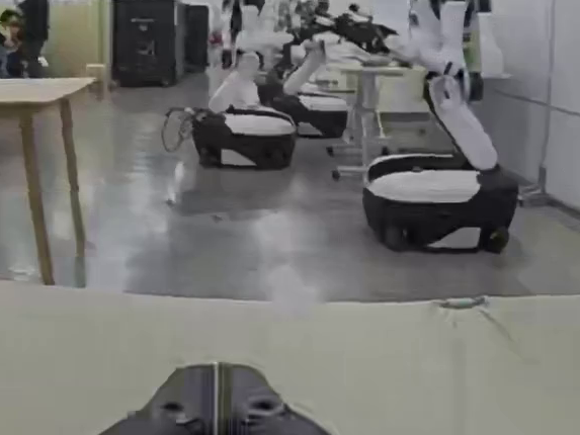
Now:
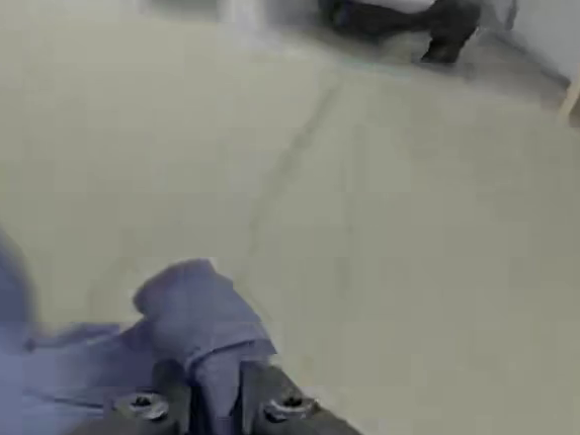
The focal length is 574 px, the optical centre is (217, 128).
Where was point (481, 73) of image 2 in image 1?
[532, 251]
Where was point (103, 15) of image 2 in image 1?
[235, 319]
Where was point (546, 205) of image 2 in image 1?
out of view
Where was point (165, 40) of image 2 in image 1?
[301, 337]
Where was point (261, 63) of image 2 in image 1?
[388, 339]
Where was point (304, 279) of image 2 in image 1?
out of view
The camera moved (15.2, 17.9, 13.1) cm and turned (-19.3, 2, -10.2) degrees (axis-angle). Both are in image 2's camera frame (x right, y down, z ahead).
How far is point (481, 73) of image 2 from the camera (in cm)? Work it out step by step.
In image 1: (532, 251)
Lens distortion: too large to triangulate
Estimated depth ≈ 244.4 cm
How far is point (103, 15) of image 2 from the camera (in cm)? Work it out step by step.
In image 1: (235, 319)
Lens distortion: too large to triangulate
Estimated depth ≈ 91.9 cm
